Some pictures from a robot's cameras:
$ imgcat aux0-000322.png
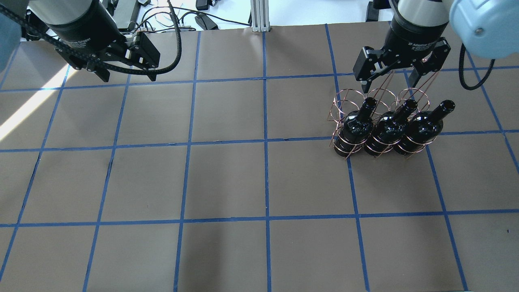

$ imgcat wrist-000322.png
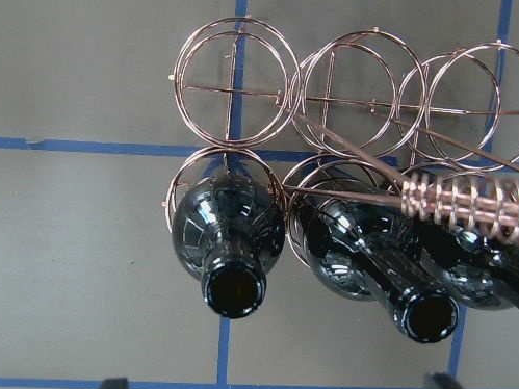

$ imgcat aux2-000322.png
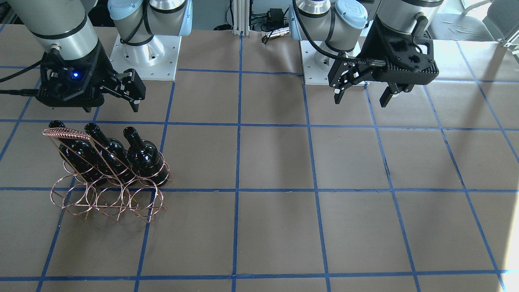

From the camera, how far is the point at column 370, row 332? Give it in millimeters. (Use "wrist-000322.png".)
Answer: 488
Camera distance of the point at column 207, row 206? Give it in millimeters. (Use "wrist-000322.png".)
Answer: 284
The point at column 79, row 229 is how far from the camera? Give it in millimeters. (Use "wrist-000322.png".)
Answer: 447
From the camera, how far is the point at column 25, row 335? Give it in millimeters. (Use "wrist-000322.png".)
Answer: 461
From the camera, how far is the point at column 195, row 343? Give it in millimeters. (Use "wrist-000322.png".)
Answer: 476
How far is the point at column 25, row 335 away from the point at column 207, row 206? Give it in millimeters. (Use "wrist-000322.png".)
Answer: 297
